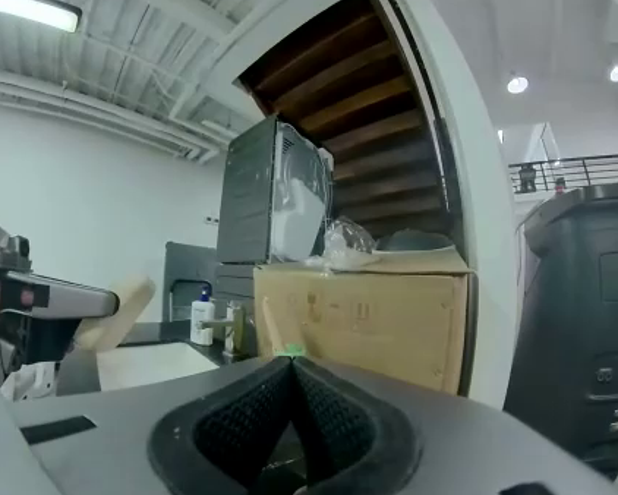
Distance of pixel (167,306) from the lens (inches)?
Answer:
82.0
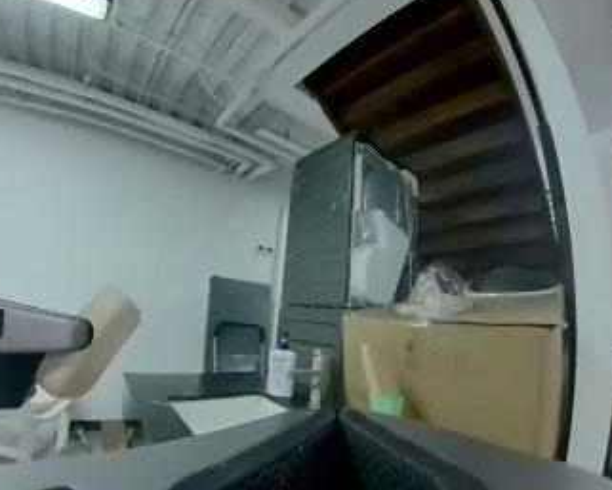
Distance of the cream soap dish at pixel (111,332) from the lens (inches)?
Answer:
8.4
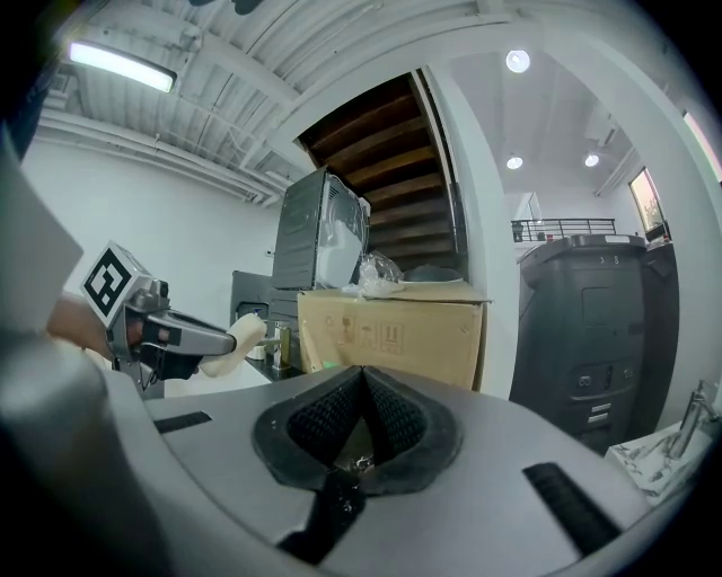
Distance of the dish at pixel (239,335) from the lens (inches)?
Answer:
7.7
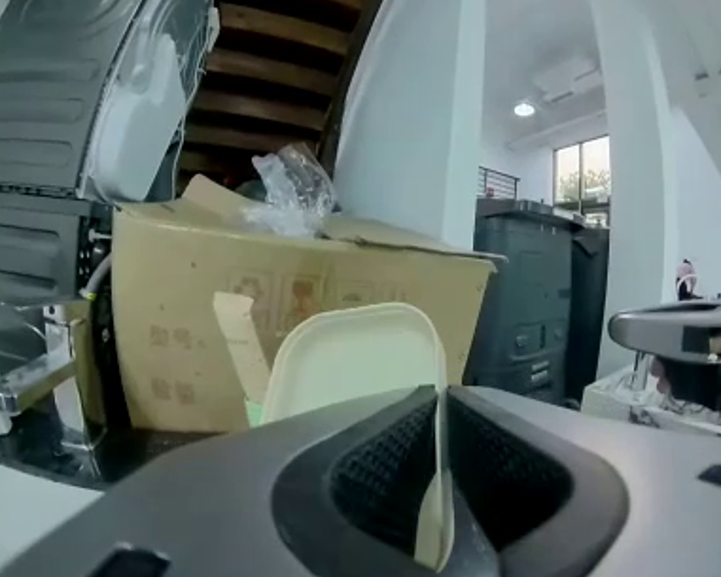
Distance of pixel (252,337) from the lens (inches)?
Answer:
10.3
